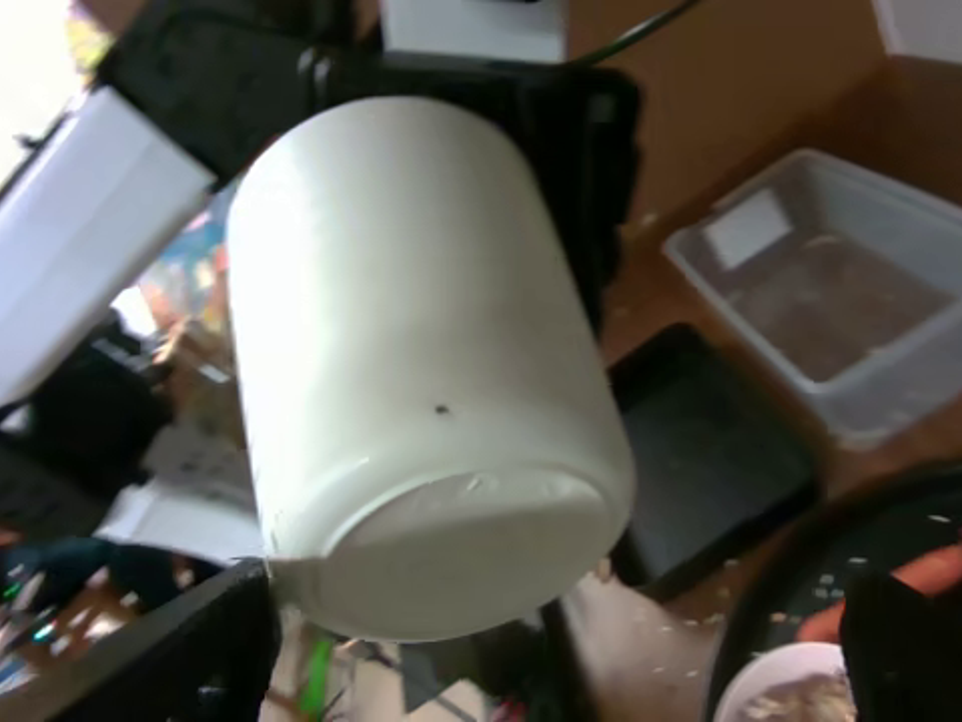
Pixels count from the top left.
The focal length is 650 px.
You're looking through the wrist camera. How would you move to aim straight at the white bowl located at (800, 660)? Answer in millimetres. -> right by 155 mm and down by 269 mm
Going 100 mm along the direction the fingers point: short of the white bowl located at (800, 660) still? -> yes
